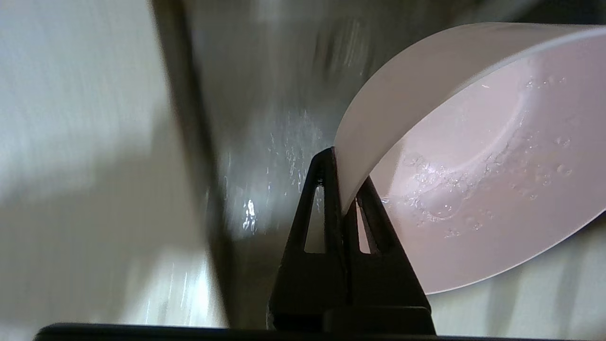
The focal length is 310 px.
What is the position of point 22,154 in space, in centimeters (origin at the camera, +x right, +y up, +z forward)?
(-19.1, 1.2, 20.4)

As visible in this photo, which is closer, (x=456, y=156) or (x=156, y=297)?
(x=456, y=156)

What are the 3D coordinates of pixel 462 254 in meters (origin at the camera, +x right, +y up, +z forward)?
(0.081, -0.042, 0.157)

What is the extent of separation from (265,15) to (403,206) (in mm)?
194

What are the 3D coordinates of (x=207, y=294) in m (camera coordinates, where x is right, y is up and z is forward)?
(-0.077, -0.095, 0.239)

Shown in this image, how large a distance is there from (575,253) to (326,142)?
0.319 meters

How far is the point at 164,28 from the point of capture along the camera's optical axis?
231mm

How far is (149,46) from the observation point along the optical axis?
0.747 feet

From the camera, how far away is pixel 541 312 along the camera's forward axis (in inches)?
13.14

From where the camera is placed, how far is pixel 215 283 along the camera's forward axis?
0.242 metres

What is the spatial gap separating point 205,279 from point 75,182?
0.116 m

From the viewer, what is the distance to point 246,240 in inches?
9.98

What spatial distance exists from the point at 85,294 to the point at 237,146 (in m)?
0.153

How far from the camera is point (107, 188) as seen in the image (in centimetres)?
21.9

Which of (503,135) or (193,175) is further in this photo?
(193,175)

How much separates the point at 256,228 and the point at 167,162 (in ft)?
0.285

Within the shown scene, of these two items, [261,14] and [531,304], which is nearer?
[261,14]

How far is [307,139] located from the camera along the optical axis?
26.9cm

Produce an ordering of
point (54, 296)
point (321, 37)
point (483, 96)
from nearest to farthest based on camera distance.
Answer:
point (483, 96), point (54, 296), point (321, 37)

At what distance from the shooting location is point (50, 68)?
8.22 inches

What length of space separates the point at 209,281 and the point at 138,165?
0.104 meters

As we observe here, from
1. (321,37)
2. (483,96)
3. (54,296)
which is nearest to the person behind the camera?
(483,96)

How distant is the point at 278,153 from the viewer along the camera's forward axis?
262mm
